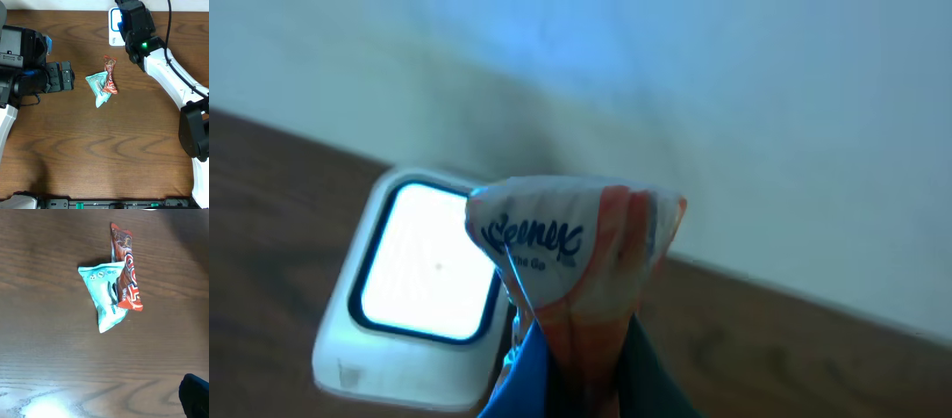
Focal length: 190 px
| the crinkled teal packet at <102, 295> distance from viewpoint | 0.342 m |
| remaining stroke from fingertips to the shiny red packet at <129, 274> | 0.281 m |
